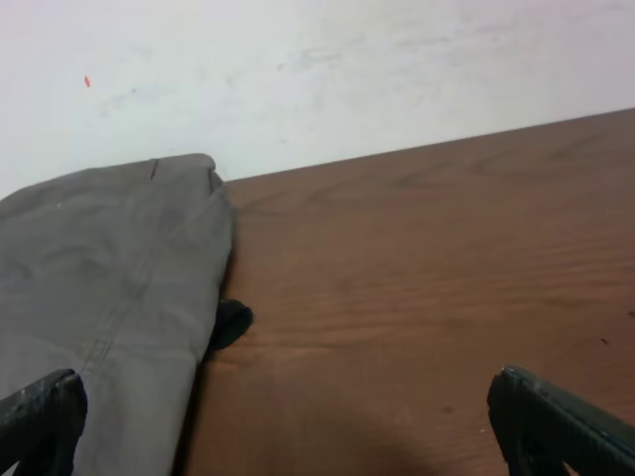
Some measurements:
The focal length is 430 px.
Operator: Can you tell how far the grey cloth at pixel (72, 284) is from the camera? [m]
Robot: 0.347 m
Operator: can u tell if the grey cloth at pixel (72, 284) is left or right of gripper
Robot: Left
